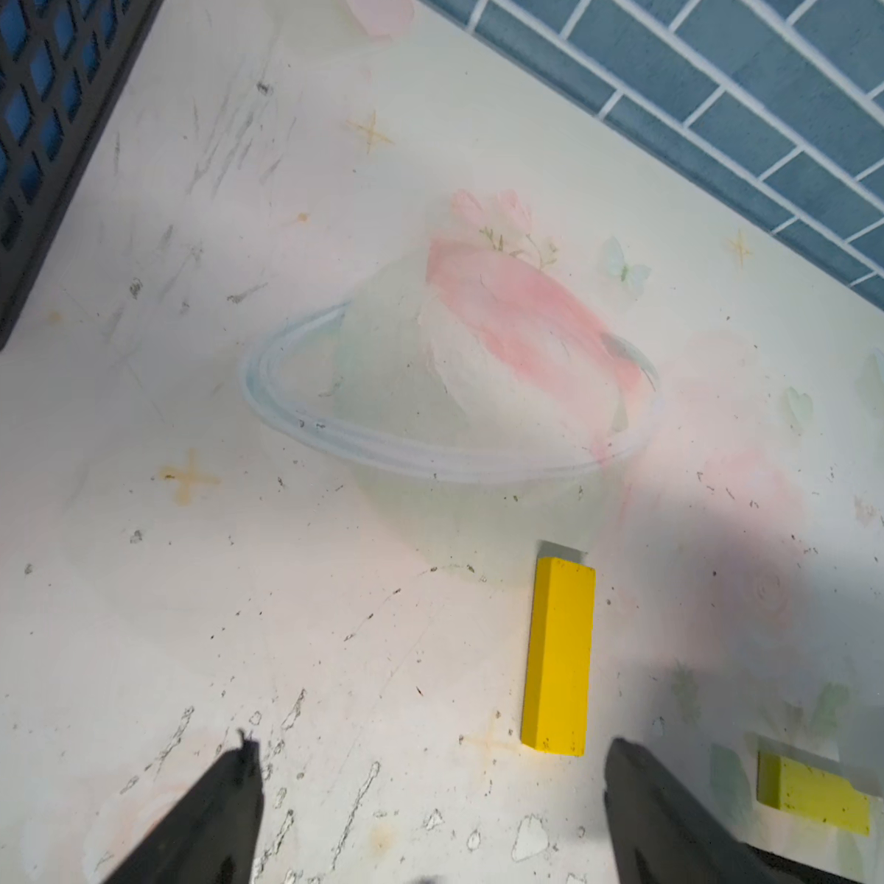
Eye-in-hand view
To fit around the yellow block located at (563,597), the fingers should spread 0.032 meters.
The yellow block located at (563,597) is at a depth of 0.264 meters.
